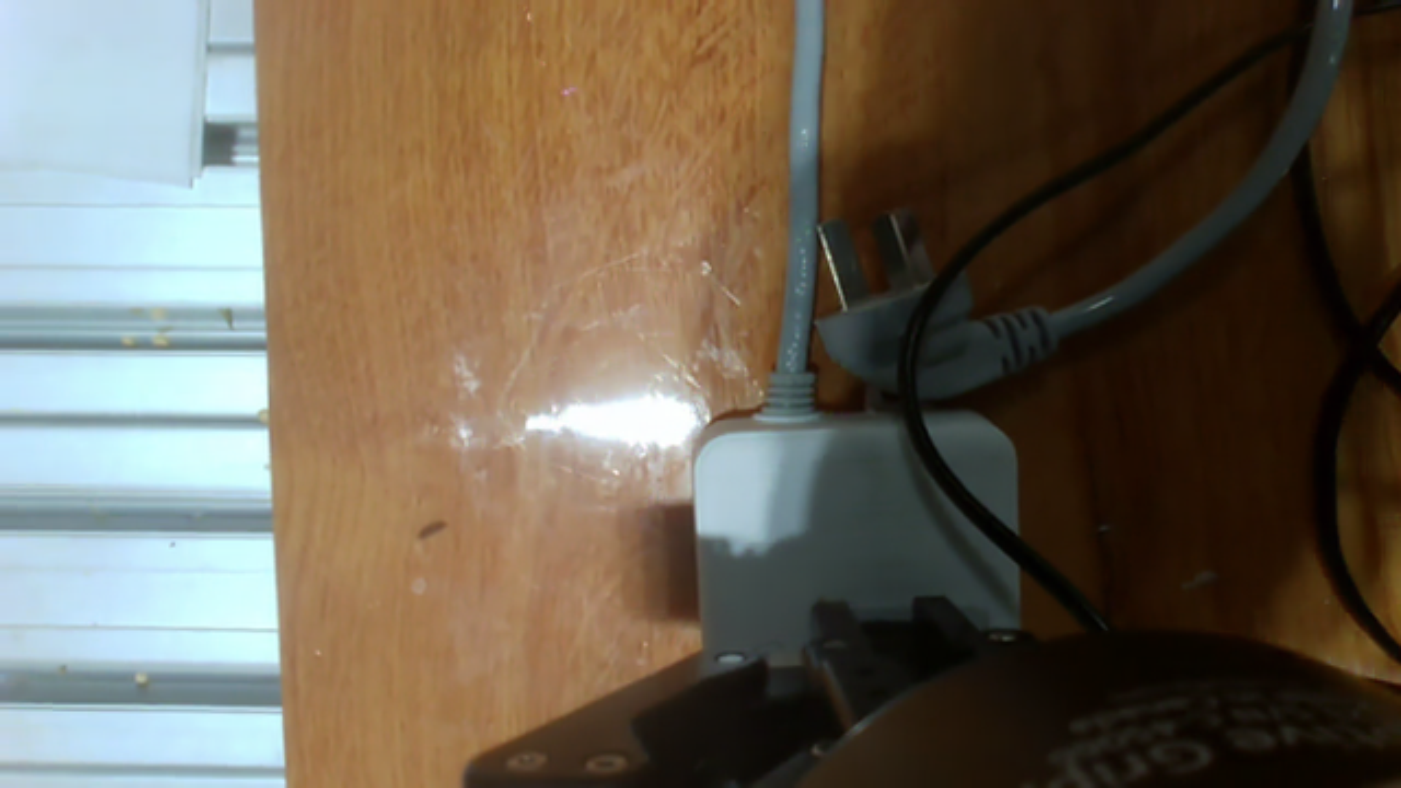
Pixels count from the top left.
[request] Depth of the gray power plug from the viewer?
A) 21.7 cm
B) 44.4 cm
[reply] A)
